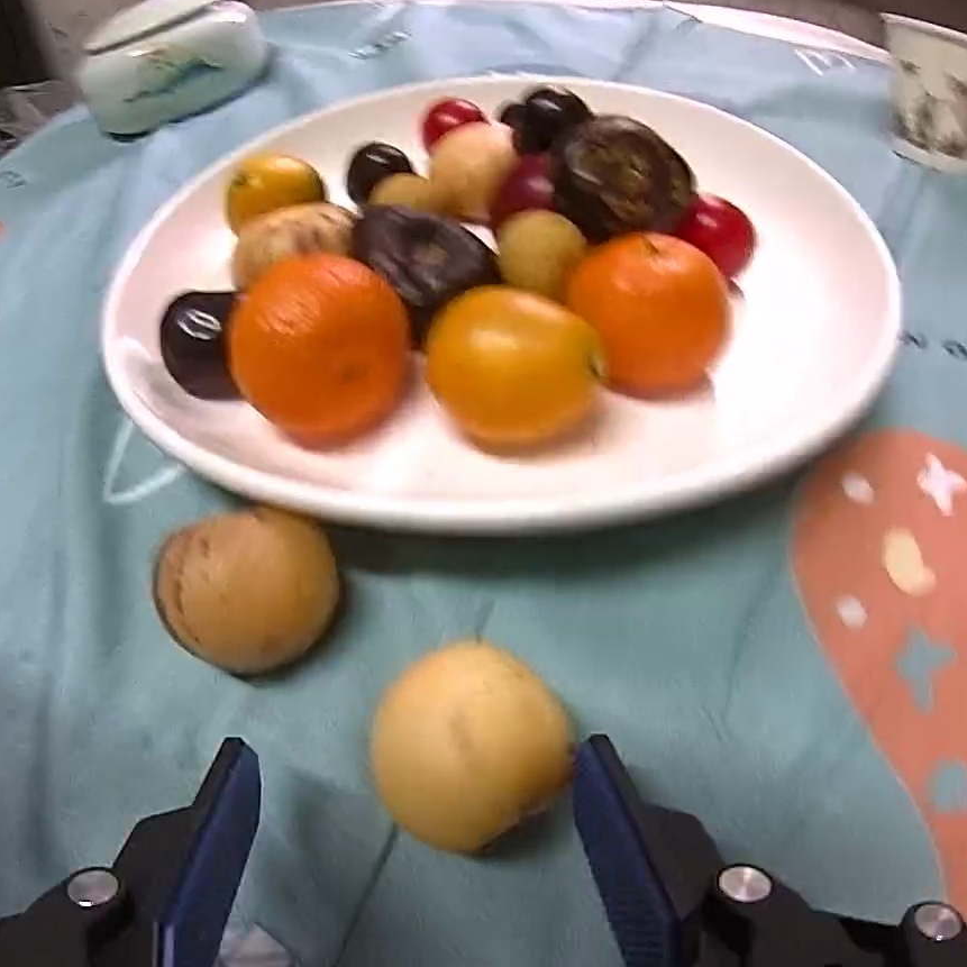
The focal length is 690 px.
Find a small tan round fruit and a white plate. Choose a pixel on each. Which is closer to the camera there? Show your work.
Small tan round fruit: at (470, 738), depth ≈ 11.3 cm
White plate: at (812, 348), depth ≈ 16.7 cm
Compare the depths: 11.3 < 16.7
Closer: small tan round fruit
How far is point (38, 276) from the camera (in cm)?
28.3
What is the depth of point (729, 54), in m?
0.325
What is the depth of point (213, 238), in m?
0.235
